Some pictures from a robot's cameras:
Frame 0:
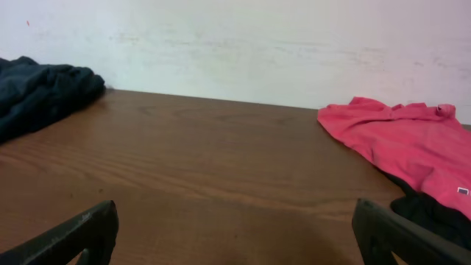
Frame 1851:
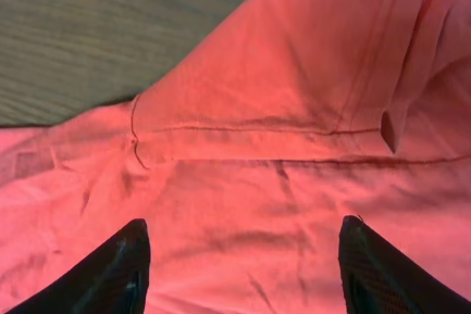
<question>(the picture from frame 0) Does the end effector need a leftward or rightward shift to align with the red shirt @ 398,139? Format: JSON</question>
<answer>{"answer": "right"}</answer>
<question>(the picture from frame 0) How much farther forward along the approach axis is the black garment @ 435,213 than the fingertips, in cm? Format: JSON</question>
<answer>{"answer_cm": 14.8}</answer>
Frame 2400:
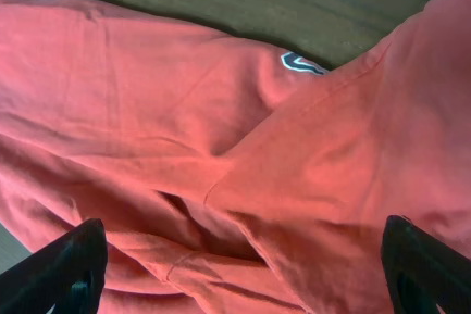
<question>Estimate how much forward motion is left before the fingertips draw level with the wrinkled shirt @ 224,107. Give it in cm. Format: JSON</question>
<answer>{"answer_cm": 14.6}</answer>
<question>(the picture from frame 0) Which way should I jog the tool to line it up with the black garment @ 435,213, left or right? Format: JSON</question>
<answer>{"answer": "right"}</answer>
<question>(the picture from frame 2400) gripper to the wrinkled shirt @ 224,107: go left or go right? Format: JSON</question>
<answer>{"answer": "left"}</answer>
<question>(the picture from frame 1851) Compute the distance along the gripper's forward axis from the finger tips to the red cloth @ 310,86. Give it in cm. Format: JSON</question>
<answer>{"answer_cm": 9.7}</answer>
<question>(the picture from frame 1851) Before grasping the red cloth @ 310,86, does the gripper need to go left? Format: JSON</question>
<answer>{"answer": false}</answer>
